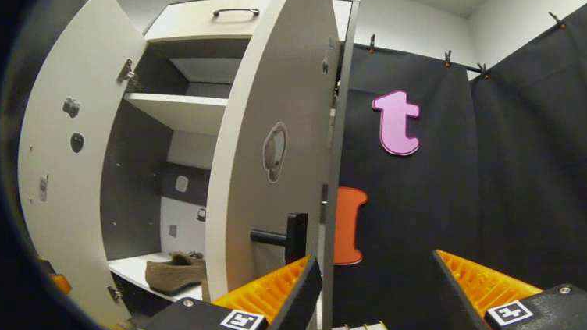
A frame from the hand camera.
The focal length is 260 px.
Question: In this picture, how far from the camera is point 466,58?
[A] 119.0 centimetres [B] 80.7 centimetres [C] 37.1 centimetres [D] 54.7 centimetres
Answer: A

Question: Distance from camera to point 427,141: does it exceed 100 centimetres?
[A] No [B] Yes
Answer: A

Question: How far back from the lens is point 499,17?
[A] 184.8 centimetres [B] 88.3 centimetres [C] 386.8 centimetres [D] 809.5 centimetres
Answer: B

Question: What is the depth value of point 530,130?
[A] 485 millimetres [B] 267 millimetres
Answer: A

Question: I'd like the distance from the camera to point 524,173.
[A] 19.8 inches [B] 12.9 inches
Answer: A

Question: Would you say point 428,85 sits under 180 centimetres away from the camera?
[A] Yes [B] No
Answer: A

